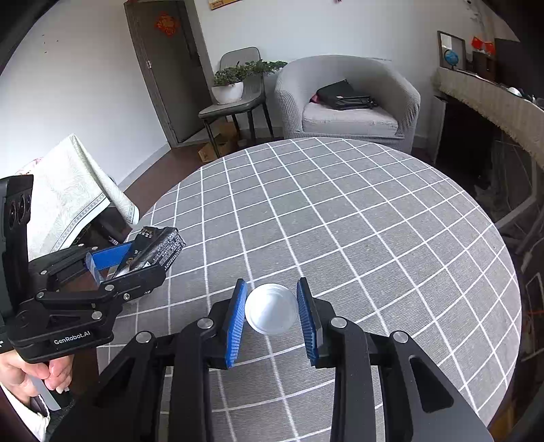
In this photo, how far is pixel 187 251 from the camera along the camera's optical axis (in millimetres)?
208

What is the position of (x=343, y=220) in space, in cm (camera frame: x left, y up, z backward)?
(-7.1, 0.9, -19.8)

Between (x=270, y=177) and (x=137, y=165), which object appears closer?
(x=270, y=177)

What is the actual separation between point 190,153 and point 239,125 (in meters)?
0.584

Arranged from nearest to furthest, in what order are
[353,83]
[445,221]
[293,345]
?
1. [293,345]
2. [445,221]
3. [353,83]

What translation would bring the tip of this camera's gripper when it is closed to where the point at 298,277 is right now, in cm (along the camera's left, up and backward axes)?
(-2.0, -0.3, -3.6)

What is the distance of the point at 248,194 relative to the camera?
10.02 inches

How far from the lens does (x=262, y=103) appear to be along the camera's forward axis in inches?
52.92

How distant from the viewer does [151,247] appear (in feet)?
0.497

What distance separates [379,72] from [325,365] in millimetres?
1337

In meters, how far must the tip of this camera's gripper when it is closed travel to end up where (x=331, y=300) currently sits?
0.050

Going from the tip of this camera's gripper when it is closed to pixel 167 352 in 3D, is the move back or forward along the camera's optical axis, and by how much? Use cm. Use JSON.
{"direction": "back", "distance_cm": 7.0}

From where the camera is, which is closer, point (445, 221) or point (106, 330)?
point (106, 330)

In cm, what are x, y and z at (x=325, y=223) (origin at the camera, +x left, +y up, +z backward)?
(-5.3, 0.6, -20.0)

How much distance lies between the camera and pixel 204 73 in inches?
83.64

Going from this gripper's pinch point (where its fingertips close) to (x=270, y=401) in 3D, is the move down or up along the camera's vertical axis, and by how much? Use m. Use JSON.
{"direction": "down", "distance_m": 0.075}

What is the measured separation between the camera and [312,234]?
0.194 meters

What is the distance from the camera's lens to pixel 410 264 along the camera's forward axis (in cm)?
14.9

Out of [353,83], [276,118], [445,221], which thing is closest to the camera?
[445,221]

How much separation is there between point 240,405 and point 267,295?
82mm

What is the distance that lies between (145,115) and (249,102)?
1.423 metres

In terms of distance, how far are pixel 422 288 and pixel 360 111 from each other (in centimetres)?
104.2

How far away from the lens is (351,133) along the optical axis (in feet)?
2.832

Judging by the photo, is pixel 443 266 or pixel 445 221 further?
pixel 445 221

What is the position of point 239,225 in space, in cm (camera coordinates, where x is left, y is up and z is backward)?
(3.3, 0.4, -22.0)

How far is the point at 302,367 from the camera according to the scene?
0.115m

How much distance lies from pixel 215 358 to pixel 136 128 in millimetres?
2369
